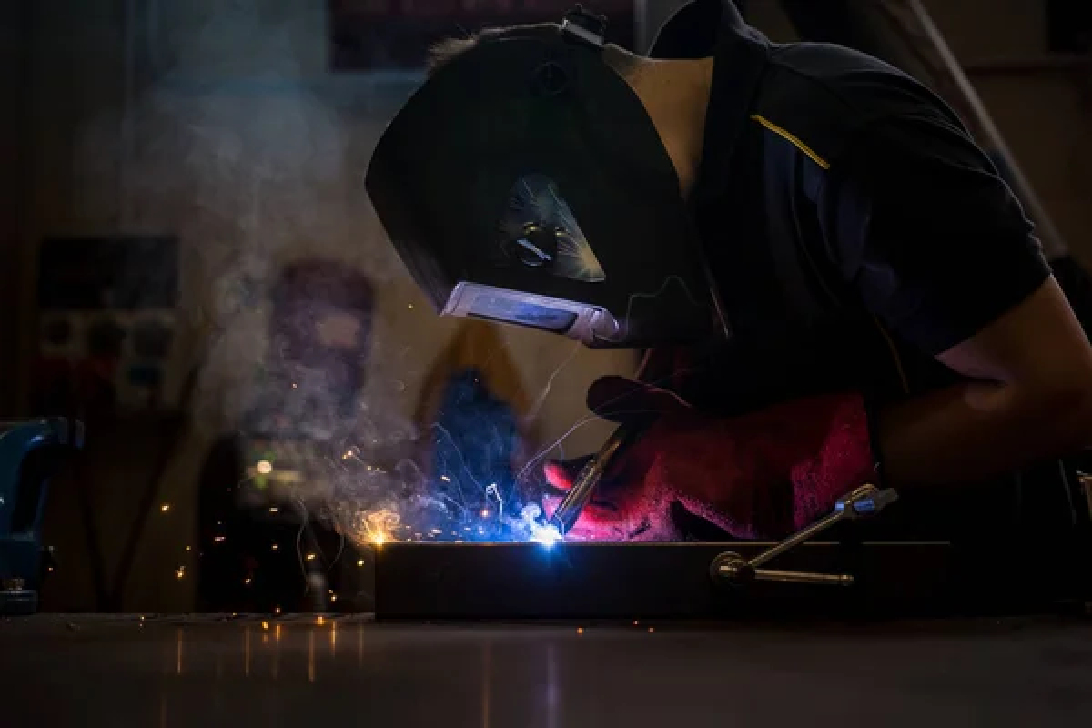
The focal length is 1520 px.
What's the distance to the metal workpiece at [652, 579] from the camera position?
1.18m
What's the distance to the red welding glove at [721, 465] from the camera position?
1.27m
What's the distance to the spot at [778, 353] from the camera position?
1.37m
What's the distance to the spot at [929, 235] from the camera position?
1.17m
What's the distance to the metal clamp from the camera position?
1.15m
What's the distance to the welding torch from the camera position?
1.27m
